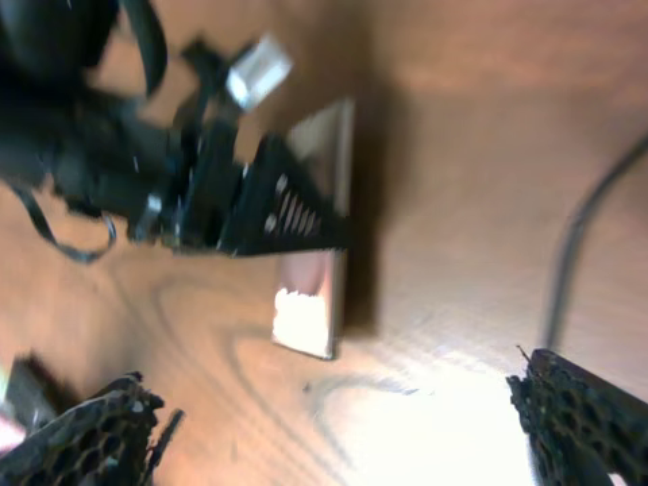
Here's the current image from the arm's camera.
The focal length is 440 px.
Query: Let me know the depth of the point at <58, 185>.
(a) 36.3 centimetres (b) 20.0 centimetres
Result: b
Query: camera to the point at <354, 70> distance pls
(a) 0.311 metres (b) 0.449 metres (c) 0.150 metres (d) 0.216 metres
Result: a
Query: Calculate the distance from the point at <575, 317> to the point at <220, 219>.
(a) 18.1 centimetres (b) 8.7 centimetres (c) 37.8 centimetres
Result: a
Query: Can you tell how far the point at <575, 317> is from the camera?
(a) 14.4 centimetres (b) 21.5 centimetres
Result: b
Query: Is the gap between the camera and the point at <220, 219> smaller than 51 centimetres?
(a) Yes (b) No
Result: a
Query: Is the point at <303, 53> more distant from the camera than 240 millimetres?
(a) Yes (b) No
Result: a
